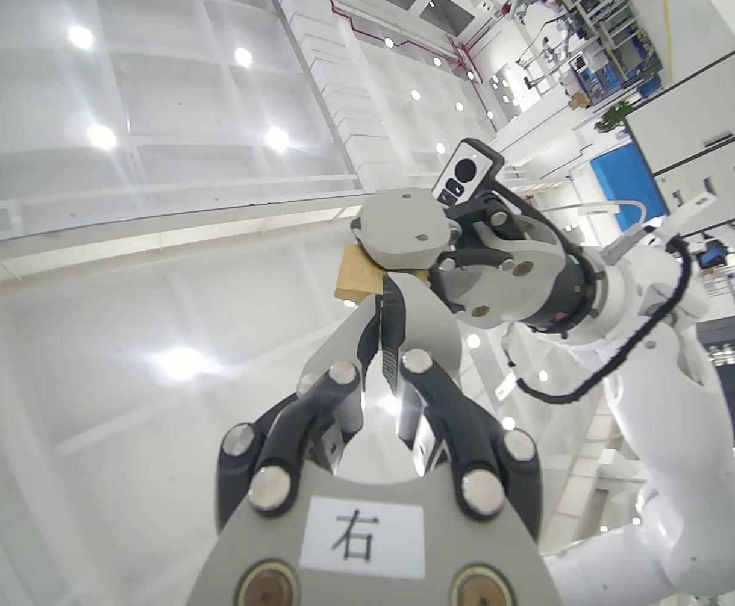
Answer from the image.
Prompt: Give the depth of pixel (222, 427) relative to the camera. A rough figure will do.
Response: around 2.2 m

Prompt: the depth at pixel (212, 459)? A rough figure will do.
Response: around 2.1 m

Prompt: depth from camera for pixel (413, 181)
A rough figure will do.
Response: around 4.0 m

